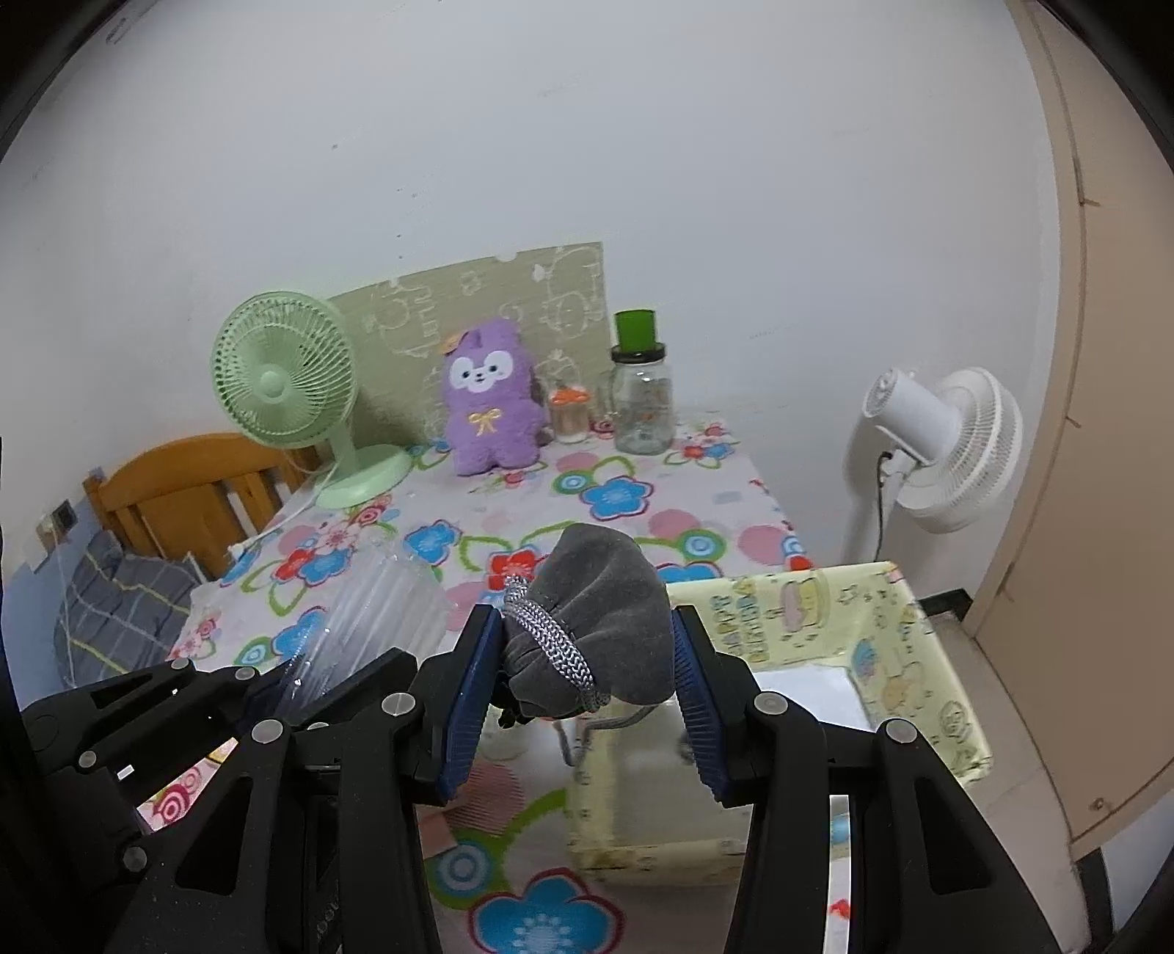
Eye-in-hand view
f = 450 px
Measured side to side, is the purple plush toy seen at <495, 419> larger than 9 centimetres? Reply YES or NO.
YES
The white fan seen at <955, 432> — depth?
52 centimetres
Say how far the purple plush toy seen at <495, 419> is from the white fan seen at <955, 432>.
69 centimetres
